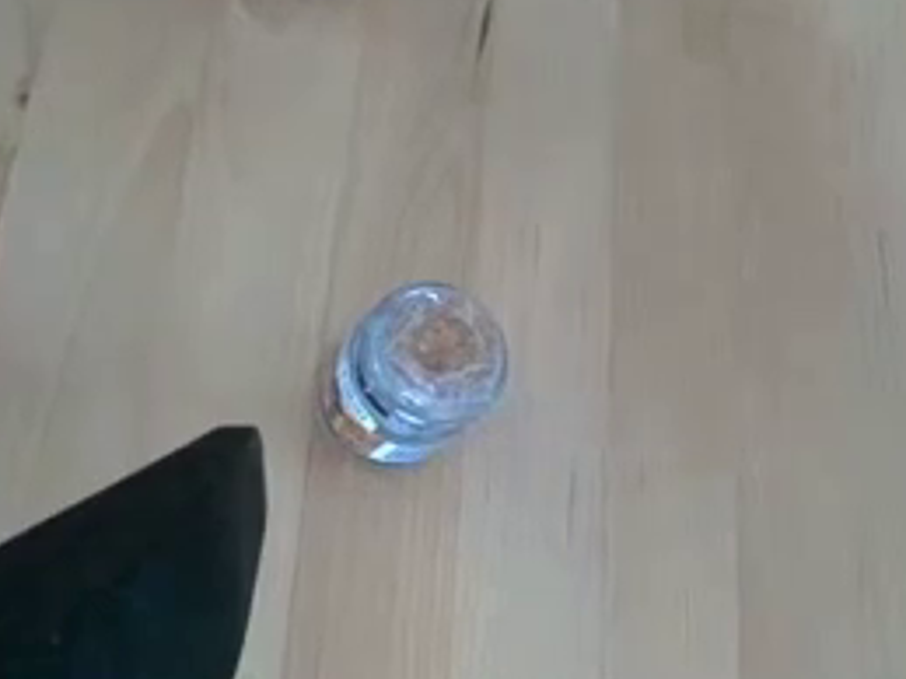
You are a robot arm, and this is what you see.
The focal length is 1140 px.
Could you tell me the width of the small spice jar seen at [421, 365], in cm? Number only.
3.8

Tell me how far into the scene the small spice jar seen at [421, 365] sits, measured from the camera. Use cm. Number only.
28.6

